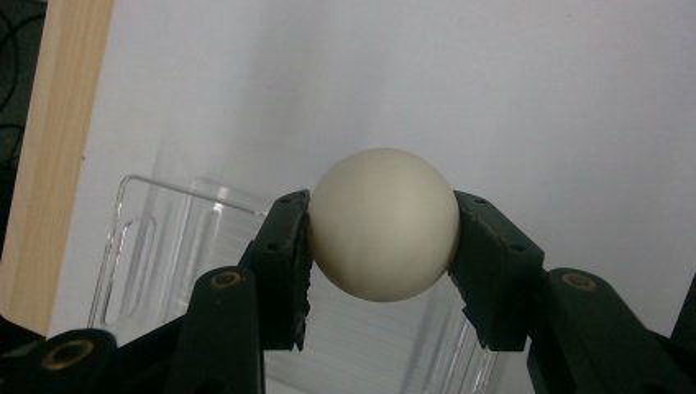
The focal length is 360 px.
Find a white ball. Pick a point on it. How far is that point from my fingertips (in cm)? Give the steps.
Where the fingertips would meet: at (378, 220), depth ≈ 11.4 cm
White ball: at (383, 202), depth ≈ 7.5 cm
Forward = object depth - fingertip depth = 7.5 - 11.4 = -3.9 cm
Right of the fingertips ≈ -0.2 cm
Down from the fingertips ≈ -0.6 cm
Total distance = sqrt(forward^2 + right^2 + down^2) = sqrt((-3.9)^2 + (-0.2)^2 + (-0.6)^2) = 4.0 cm
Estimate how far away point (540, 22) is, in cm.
25.6
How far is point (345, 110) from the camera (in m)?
0.289
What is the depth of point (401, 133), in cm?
28.1
